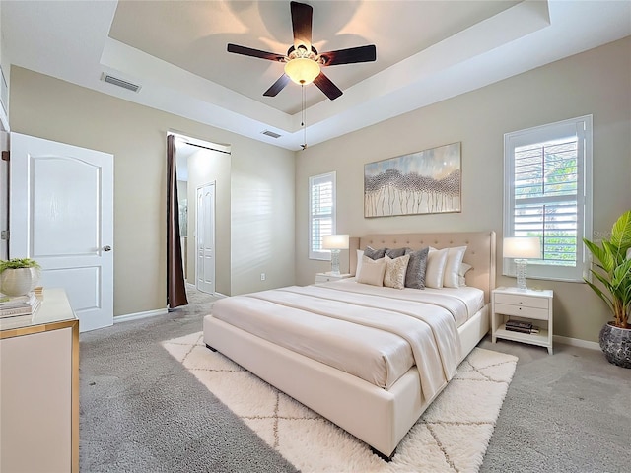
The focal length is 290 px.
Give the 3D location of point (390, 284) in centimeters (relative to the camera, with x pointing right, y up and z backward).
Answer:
(86, -54, -328)

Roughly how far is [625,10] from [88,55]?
15.9ft

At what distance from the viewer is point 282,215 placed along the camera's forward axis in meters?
5.79

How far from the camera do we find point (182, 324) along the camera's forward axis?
372 centimetres

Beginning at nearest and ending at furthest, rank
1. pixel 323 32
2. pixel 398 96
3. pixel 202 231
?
1. pixel 323 32
2. pixel 398 96
3. pixel 202 231

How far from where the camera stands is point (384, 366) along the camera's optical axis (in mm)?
1491

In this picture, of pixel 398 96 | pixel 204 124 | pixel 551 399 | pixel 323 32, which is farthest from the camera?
pixel 204 124

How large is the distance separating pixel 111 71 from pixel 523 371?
4.96m

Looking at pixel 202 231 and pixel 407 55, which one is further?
pixel 202 231

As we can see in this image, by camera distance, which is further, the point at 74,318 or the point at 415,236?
the point at 415,236

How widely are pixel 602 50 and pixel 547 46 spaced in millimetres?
526

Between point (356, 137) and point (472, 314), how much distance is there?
3290 millimetres

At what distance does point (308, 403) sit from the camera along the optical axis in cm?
180

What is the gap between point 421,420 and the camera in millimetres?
1764

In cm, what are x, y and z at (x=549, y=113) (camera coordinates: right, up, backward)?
(247, 130, -305)

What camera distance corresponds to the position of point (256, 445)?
61.6 inches

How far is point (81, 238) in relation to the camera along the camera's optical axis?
340cm

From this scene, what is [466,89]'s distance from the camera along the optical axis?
353cm

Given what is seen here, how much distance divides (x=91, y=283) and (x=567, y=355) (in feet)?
16.8

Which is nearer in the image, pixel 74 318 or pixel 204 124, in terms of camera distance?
pixel 74 318

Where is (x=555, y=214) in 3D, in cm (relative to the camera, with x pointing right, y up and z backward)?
(250, 23, -301)

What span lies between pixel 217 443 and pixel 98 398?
107 centimetres

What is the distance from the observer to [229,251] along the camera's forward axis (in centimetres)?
510
